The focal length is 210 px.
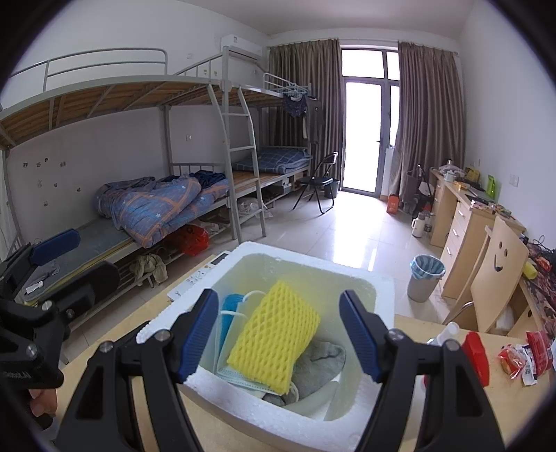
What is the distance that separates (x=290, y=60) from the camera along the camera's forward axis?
278.0 cm

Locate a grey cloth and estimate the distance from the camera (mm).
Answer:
[319,361], 235 mm

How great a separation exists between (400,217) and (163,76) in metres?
3.060

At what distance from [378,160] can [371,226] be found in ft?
4.670

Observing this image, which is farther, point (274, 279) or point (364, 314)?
point (274, 279)

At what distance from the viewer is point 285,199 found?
3179mm

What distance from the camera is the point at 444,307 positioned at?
1167 millimetres

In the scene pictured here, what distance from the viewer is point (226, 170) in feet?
5.282

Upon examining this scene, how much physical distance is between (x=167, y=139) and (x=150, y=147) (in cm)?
23.2

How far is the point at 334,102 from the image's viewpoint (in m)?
2.845

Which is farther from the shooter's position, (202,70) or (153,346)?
(202,70)

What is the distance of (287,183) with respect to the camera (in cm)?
302.9

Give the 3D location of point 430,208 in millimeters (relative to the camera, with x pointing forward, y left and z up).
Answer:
(2160, -1908, 364)

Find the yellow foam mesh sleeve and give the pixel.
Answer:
[274, 335]

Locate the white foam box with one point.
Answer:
[347, 424]

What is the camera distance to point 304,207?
2882 mm

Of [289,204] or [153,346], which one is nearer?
[153,346]

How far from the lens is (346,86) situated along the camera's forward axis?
273.7 cm

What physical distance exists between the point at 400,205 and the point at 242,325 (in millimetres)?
3246

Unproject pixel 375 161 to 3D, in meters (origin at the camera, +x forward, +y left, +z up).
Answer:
(3.099, -1.596, 1.238)
